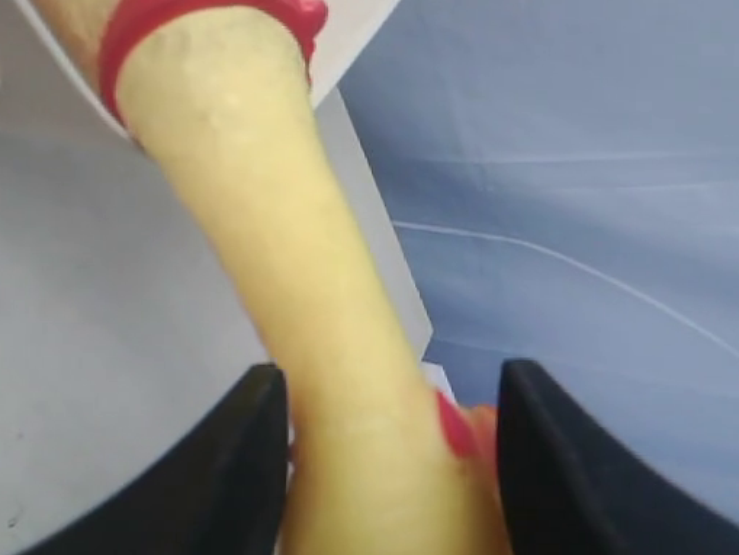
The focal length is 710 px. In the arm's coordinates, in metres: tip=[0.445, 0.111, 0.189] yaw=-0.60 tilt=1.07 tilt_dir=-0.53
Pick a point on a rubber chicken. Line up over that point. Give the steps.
Rubber chicken: pixel (394, 517)
Spot straight below the gripper: (390, 411)
Gap right in the image ≈ -0.017 m
Gap up in the image ≈ -0.005 m
Image right, in the arm's axes = (cos(yaw), sin(yaw)) = (cos(-0.60), sin(-0.60)) = (0.825, -0.565)
Image up, in the arm's axes = (-sin(yaw), cos(yaw)) = (0.565, 0.825)
Move = gap right × image right + gap up × image up = -0.017 × (0.825, -0.565) + (-0.005) × (0.565, 0.825) = (-0.017, 0.005) m
Goal = tip + move = (0.445, 0.111) + (-0.017, 0.005) = (0.428, 0.116) m
Length of the move = √((-0.017)² + 0.005²) = 0.018 m
Lined up before moving (within 0.02 m)? 0.018 < 0.02, so yes
